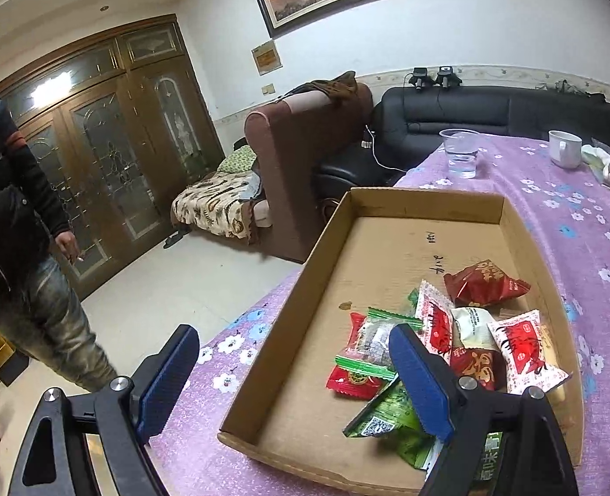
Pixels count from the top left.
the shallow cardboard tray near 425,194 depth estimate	0.30m
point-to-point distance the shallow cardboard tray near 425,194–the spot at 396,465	0.28m
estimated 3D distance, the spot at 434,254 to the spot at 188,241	2.49m
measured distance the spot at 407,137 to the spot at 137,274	2.45m
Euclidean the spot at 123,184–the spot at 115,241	0.60m
